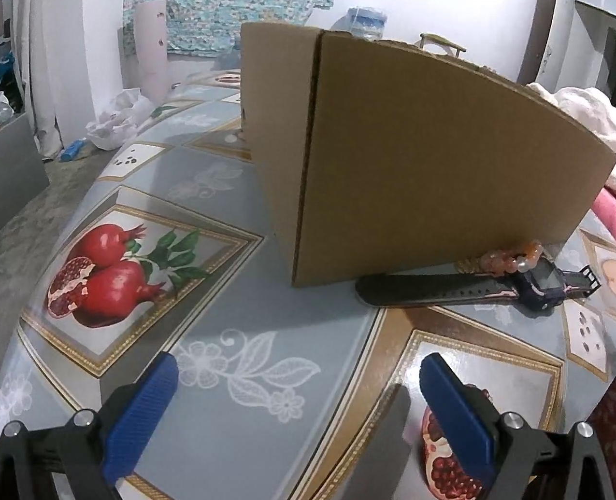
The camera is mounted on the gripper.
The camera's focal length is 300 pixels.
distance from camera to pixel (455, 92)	9.2 centimeters
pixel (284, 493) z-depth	8.0 centimeters
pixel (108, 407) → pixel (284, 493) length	6.8 centimeters
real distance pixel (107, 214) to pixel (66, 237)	3.7 centimeters
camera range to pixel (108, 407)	6.3 centimeters
